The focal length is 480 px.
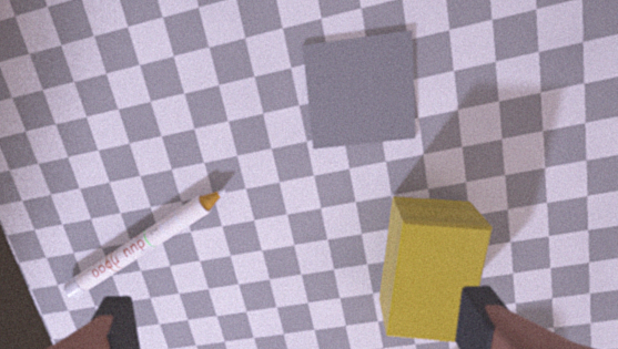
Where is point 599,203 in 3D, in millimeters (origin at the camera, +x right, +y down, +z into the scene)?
(144, 15, 253)

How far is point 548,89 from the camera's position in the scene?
9.38 inches

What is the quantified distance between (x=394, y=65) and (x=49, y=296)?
0.243 metres

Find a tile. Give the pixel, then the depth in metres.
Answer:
[361,90], 0.238 metres

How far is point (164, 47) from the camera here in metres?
0.237

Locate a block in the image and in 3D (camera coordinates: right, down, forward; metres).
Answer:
(431, 265), at (0.056, 0.043, 0.225)

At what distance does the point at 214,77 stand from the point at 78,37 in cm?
7.2

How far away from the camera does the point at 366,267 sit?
0.267 meters

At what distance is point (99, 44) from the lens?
0.238 m

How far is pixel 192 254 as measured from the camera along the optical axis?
26.8cm

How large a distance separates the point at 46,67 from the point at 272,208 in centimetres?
14.0

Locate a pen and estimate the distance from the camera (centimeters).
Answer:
[142,244], 25.6 centimeters

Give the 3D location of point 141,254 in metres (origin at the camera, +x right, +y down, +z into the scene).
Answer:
(-0.095, 0.045, 0.259)

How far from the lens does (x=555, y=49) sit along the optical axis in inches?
9.19

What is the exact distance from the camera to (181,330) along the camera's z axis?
283mm

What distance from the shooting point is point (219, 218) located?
0.858 feet
